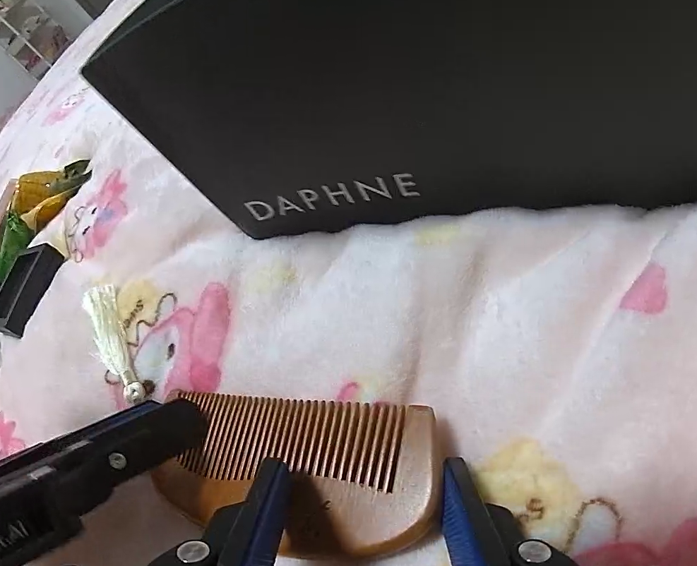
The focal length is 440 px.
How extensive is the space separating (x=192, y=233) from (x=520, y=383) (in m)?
0.164

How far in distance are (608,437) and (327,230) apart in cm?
13.1

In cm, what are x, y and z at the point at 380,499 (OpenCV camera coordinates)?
(0.8, 5.4, 9.9)

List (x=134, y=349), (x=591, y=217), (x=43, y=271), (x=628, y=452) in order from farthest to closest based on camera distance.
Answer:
(x=43, y=271) → (x=134, y=349) → (x=591, y=217) → (x=628, y=452)

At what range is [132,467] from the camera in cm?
11.6

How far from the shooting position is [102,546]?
134mm

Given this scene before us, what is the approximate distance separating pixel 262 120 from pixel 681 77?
0.128m

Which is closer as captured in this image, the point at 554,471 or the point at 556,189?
the point at 554,471

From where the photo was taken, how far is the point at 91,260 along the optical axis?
23.2 centimetres

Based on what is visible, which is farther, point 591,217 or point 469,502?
point 591,217

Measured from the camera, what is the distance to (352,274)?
154mm

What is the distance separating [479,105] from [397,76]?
25 mm

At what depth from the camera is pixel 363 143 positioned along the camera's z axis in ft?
0.454

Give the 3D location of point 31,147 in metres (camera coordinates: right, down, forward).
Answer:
(-0.430, -0.207, 0.462)

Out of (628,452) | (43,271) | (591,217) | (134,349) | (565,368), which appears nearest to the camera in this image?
(628,452)

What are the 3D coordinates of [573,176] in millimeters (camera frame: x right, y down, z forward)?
(74, -38, 130)

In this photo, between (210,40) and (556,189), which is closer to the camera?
(210,40)

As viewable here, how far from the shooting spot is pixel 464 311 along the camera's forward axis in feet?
0.417

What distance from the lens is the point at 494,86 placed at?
109mm

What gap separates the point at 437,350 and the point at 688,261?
85mm

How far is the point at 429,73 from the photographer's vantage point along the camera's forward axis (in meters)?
0.110

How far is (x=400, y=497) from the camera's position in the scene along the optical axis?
9.8 cm

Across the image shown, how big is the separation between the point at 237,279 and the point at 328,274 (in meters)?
0.042
